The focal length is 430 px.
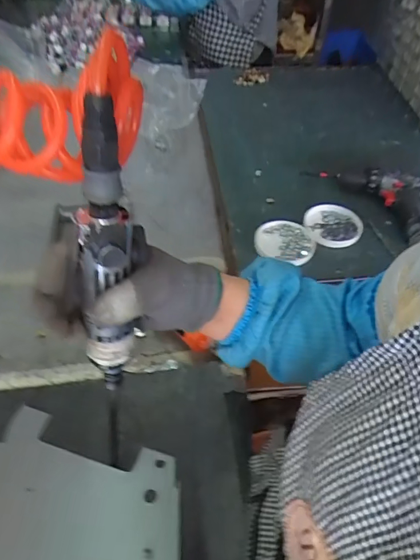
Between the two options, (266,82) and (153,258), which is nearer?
(153,258)

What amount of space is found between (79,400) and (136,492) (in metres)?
0.24

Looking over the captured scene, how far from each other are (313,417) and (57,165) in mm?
246

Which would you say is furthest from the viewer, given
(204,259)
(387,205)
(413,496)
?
(387,205)

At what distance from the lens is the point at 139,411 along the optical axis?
22.24 inches

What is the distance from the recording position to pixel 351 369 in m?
0.28

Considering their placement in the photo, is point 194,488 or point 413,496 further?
point 194,488

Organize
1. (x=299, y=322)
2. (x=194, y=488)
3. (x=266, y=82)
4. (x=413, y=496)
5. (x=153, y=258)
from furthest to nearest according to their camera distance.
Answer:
1. (x=266, y=82)
2. (x=194, y=488)
3. (x=299, y=322)
4. (x=153, y=258)
5. (x=413, y=496)

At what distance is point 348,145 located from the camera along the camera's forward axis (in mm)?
1184

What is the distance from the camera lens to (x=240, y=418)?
554 millimetres

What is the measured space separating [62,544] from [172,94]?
114.3 cm

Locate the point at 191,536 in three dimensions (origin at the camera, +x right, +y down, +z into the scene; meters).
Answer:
(-0.020, 0.284, 0.482)

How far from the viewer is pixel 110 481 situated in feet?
1.18

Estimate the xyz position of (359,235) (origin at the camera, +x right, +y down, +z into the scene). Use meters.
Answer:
(0.271, -0.080, 0.787)

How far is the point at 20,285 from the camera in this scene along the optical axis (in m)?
0.70

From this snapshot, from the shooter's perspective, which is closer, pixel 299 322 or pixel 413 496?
pixel 413 496

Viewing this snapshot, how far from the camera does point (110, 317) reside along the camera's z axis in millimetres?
309

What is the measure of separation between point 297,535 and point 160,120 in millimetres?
1033

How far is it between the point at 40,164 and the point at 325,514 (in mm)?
290

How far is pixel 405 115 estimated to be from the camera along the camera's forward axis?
1.14m

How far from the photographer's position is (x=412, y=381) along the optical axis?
0.23m

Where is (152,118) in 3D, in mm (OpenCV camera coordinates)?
(-145, -406, 1094)

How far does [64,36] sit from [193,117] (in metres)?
0.77
